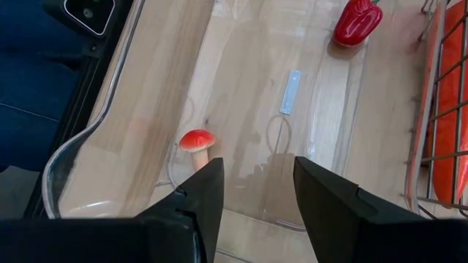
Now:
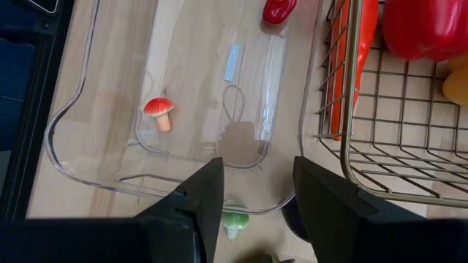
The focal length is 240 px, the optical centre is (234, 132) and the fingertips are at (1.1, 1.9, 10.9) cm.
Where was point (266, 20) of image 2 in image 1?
[338, 40]
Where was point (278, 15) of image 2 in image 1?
[356, 33]
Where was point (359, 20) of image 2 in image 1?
out of view
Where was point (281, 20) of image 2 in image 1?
[360, 39]
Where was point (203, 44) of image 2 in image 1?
[257, 69]
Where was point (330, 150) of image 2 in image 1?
[431, 215]
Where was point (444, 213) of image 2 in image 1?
out of view
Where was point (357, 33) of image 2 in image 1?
out of view
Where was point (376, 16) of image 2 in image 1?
out of view
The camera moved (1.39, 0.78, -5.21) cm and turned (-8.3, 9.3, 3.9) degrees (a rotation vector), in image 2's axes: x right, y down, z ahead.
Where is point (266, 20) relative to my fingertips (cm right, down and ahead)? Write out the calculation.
Match in image 1: (338, 40)
Lens distortion: small
Corrected for the turn = (338, 40) rotated by (8.3, -9.3, -3.9) degrees = (292, -2)
Disparity in x = 292 - 266 = 26 px
Pixels from centre = 292 - 234 = 58 px
Depth = (focal length · move right - pixels from centre · move ahead) / disparity = (240 · 1.39 - 58 · (-5.21)) / 26 = (333.6 - (-302.18)) / 26 = 635.78 / 26 = 24.5 cm
Right of the camera = (x - centre x) · depth / focal length = (266 - 234) · 24.5 / 240 = 3.3 cm
Down from the camera = (y - centre y) · depth / focal length = (20 - 132) · 24.5 / 240 = -11.4 cm
From the fingertips = (right, down, depth) - fingertips = (3.3, -11.4, 24.5) - (1.1, 1.9, 10.9) = (2.2, -13.3, 13.6) cm
Between the fingers? no
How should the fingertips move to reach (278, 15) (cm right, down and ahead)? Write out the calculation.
Match in image 1: (356, 33)
Lens distortion: small
Corrected for the turn = (356, 33) rotated by (8.3, -9.3, -3.9) degrees = (309, -9)
Disparity in x = 309 - 278 = 31 px
Pixels from centre = 309 - 234 = 75 px
Depth = (focal length · move right - pixels from centre · move ahead) / disparity = (240 · 1.39 - 75 · (-5.21)) / 31 = (333.6 - (-390.75)) / 31 = 724.35 / 31 = 23.4 cm
Right of the camera = (x - centre x) · depth / focal length = (278 - 234) · 23.4 / 240 = 4.3 cm
Down from the camera = (y - centre y) · depth / focal length = (15 - 132) · 23.4 / 240 = -11.4 cm
From the fingertips = (right, down, depth) - fingertips = (4.3, -11.4, 23.4) - (1.1, 1.9, 10.9) = (3.2, -13.3, 12.5) cm
Between the fingers? no
